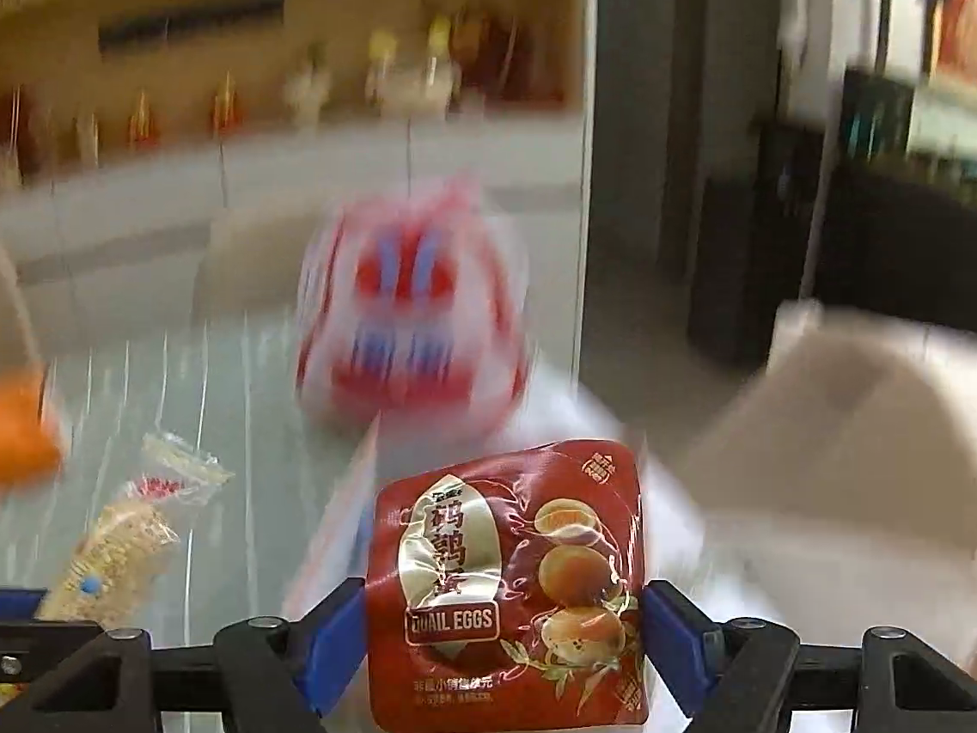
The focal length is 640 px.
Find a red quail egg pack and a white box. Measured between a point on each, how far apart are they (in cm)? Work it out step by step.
Red quail egg pack: at (508, 586), depth ~ 12.8 cm
White box: at (927, 418), depth ~ 45.7 cm
Offset in the image plane ~ 35.9 cm
Depth offset = 45.7 - 12.8 = 32.9 cm
Total distance = sqrt(offset in the image plane**2 + depth offset**2) = sqrt(35.9**2 + 32.9**2) = 48.7 cm
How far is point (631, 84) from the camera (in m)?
2.791
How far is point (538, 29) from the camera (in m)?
1.414
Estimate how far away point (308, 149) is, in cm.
125.0
